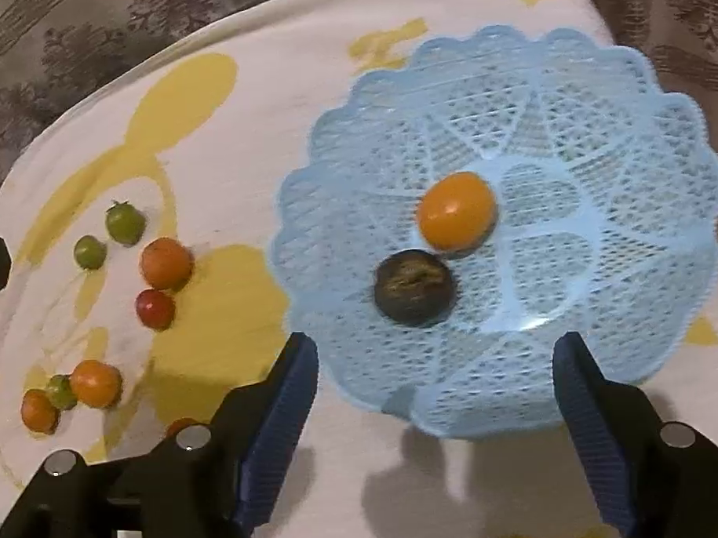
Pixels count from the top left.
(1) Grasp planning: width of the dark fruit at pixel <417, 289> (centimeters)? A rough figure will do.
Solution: The dark fruit at pixel <417, 289> is roughly 4 cm across.
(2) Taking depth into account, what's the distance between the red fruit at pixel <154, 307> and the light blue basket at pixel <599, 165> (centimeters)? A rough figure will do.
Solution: From the red fruit at pixel <154, 307> to the light blue basket at pixel <599, 165> it is 30 cm.
